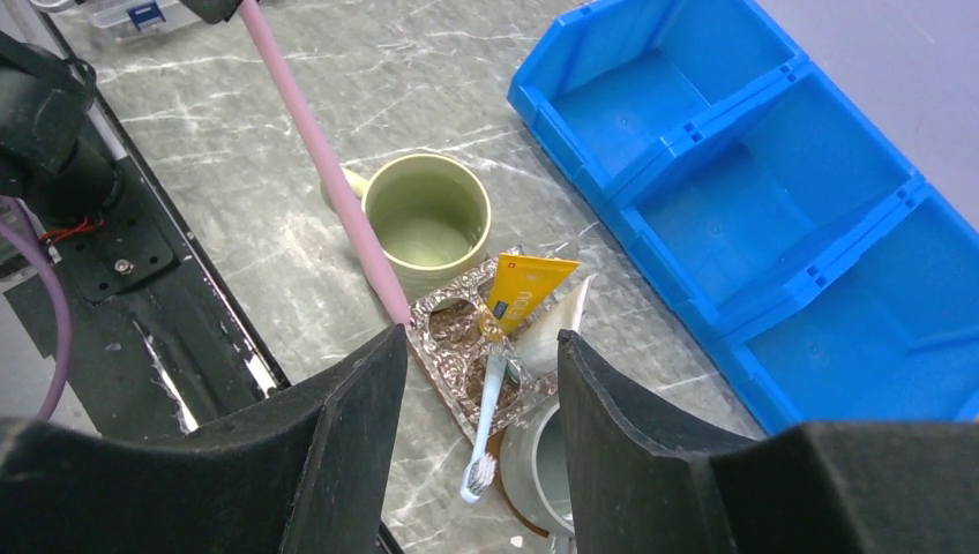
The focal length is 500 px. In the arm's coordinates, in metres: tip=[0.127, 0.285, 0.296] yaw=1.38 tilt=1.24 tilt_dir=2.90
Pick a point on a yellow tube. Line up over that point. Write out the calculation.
Yellow tube: pixel (531, 276)
Where the gripper would land: (450, 409)
Gap right in the image ≈ 0.042 m
Gap up in the image ≈ 0.070 m
Image right, in the arm's axes = (cos(yaw), sin(yaw)) = (cos(1.38), sin(1.38)) = (0.190, 0.982)
Image up, in the arm's axes = (-sin(yaw), cos(yaw)) = (-0.982, 0.190)
Move = gap right · image right + gap up · image up = 0.042 · (0.190, 0.982) + 0.070 · (-0.982, 0.190) = (-0.061, 0.055) m
Target = tip + move = (0.127, 0.285) + (-0.061, 0.055) = (0.066, 0.340) m
Length of the move = √((-0.061)² + 0.055²) = 0.082 m
Lined up before the move (within 0.02 m)? 0.082 ≥ 0.02, so no
